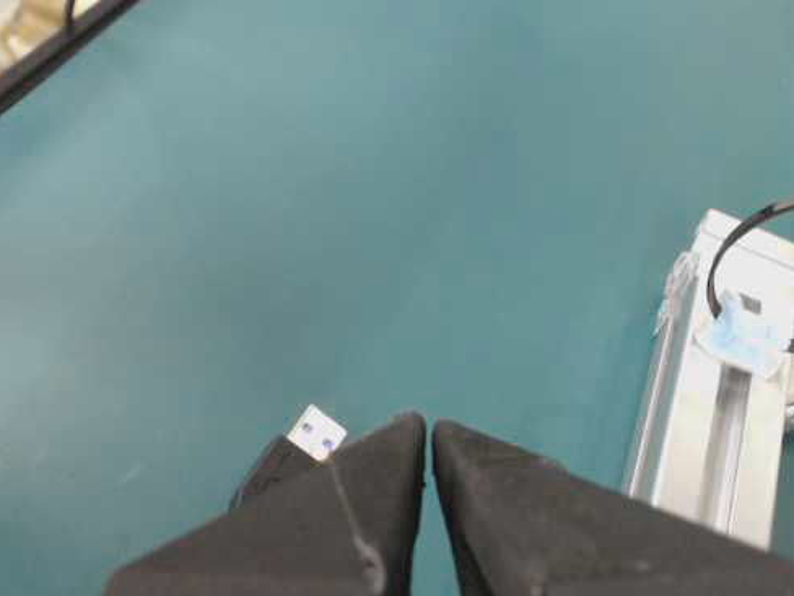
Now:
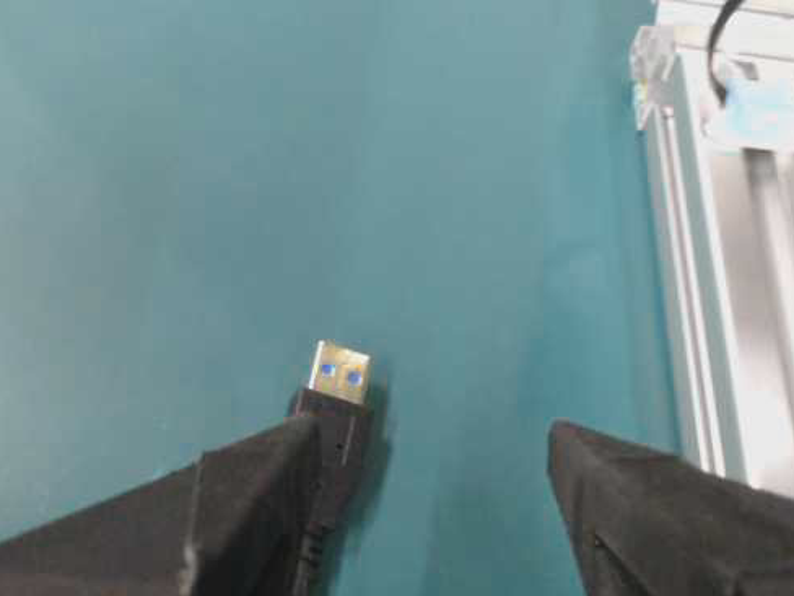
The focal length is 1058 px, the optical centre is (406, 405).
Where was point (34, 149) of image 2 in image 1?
[146, 196]
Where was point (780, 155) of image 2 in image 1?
[755, 378]
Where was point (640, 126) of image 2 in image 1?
[655, 332]
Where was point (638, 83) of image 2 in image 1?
[666, 298]
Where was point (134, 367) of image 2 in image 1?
[153, 379]
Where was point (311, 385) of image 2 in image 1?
[290, 436]
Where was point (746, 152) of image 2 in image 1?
[730, 370]
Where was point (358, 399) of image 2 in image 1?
[323, 462]
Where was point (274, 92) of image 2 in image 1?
[355, 213]
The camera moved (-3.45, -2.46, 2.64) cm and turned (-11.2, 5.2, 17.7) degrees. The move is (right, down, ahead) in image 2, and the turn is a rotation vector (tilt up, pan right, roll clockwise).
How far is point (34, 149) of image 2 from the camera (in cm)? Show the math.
Same point in image 1: (146, 196)
Lens distortion: small
With the camera's turn undone = (146, 196) rotated by (11.2, -5.2, -17.7) degrees = (-64, 78)
Parallax in x = -64 - 34 = -98 px
Pixels from centre = -64 - 406 = -470 px
Depth = (focal length * move right - pixels from centre * move ahead) / parallax = (1058 * (-3.45) - (-470) * 2.64) / (-98) = (-3650.1 - (-1240.8)) / (-98) = -2409.3 / (-98) = 24.6 cm
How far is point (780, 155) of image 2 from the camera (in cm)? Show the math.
Same point in image 1: (755, 378)
Lens distortion: small
With the camera's turn undone = (755, 378) rotated by (11.2, -5.2, -17.7) degrees = (606, 81)
Parallax in x = 606 - 780 = -174 px
Pixels from centre = 606 - 406 = 200 px
Depth = (focal length * move right - pixels from centre * move ahead) / parallax = (1058 * (-3.45) - 200 * 2.64) / (-174) = (-3650.1 - 528) / (-174) = -4178.1 / (-174) = 24.0 cm
